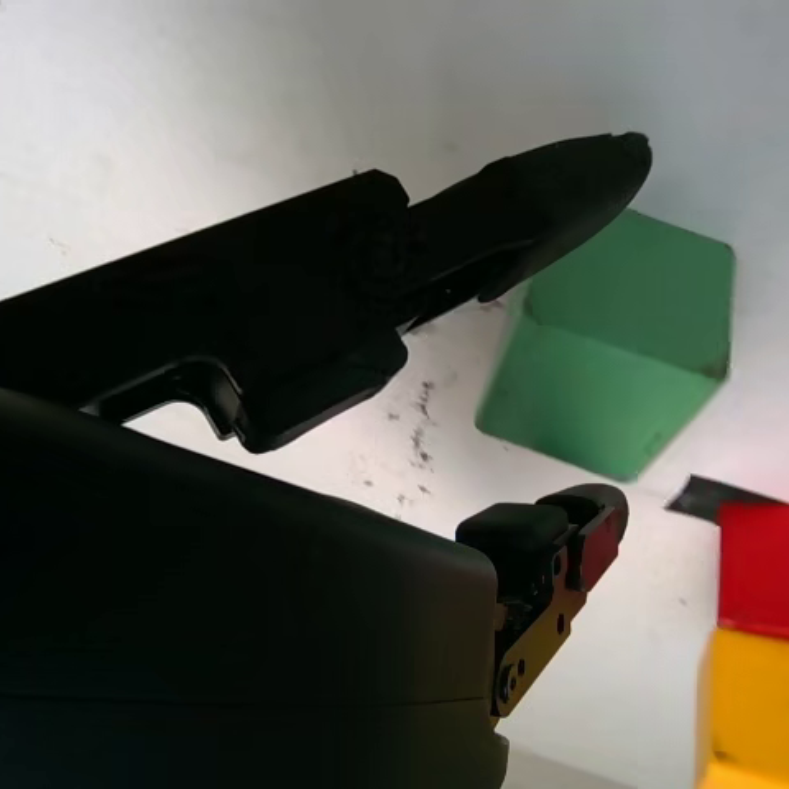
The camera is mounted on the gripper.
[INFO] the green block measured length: 6.6cm
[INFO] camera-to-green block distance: 13.9cm
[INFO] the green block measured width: 4.6cm
